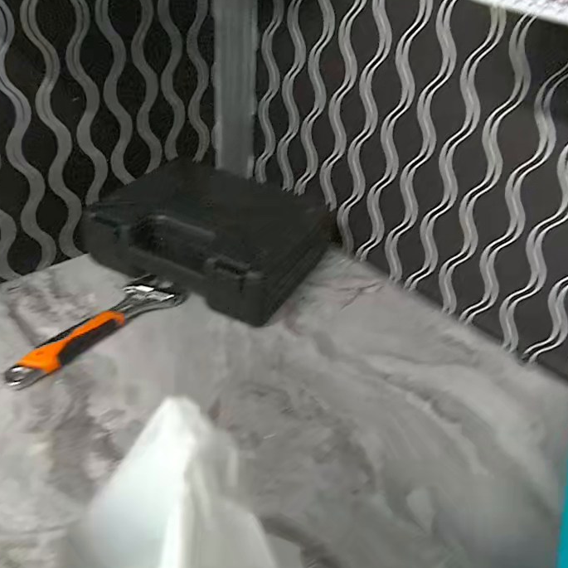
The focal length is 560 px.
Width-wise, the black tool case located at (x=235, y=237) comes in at 24.6 cm.
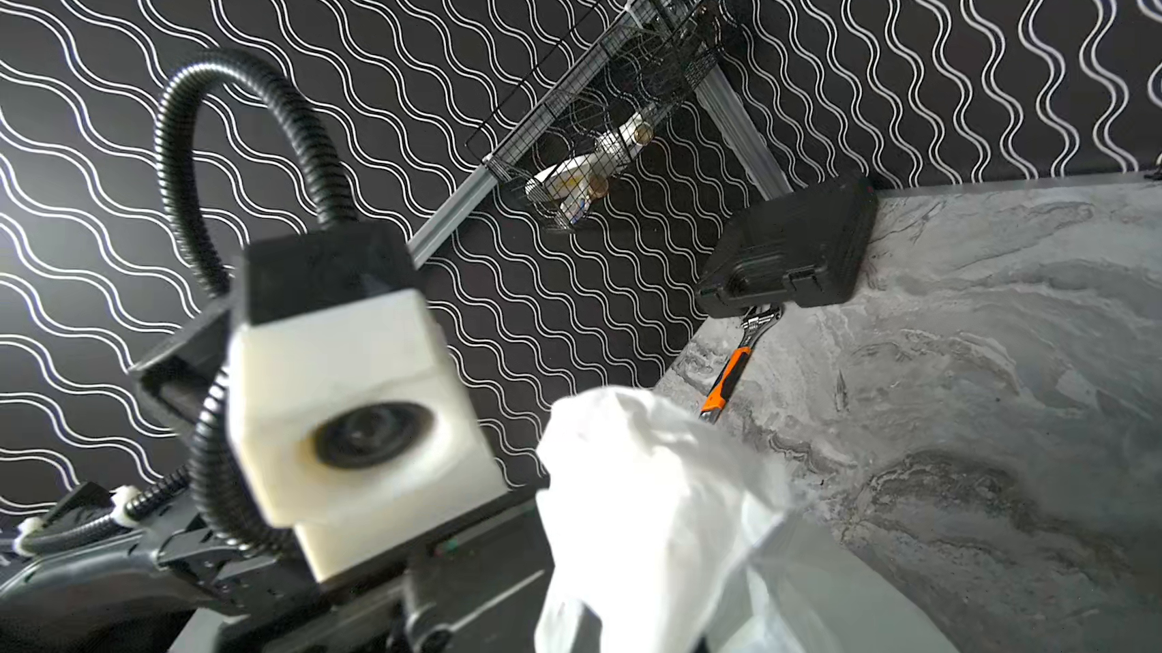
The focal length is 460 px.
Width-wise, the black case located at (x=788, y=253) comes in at 23.6 cm.
